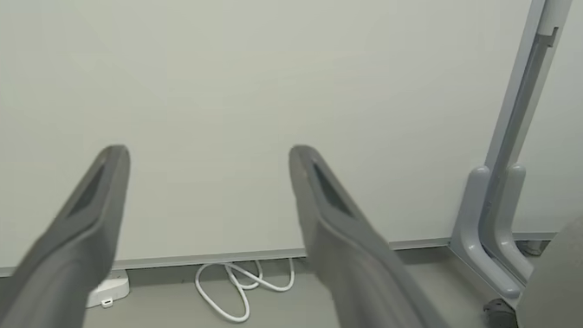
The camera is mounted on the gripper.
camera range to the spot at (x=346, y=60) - 696 mm.
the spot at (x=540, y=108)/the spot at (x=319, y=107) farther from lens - The spot at (x=540, y=108).
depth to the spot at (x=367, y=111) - 752 mm.
